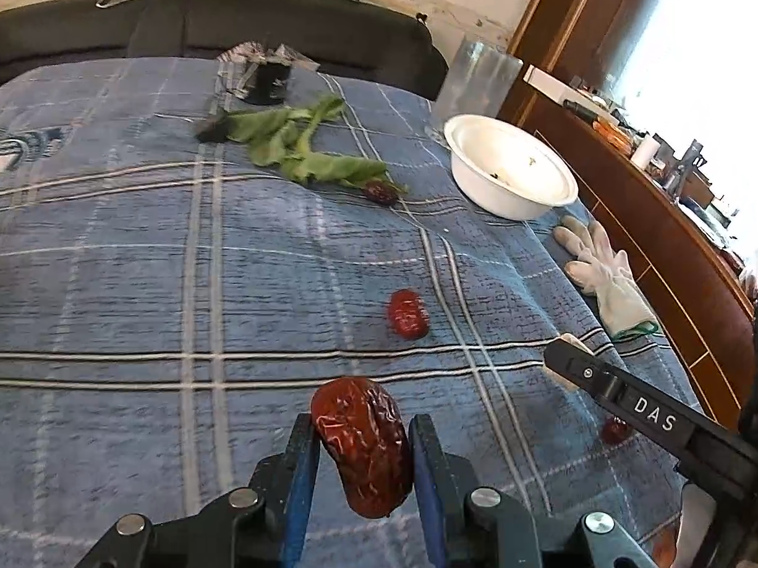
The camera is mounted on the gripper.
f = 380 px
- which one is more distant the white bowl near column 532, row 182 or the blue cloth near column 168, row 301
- the white bowl
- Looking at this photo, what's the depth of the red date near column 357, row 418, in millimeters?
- 108 mm
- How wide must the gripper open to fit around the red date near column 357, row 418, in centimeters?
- 2.3 cm
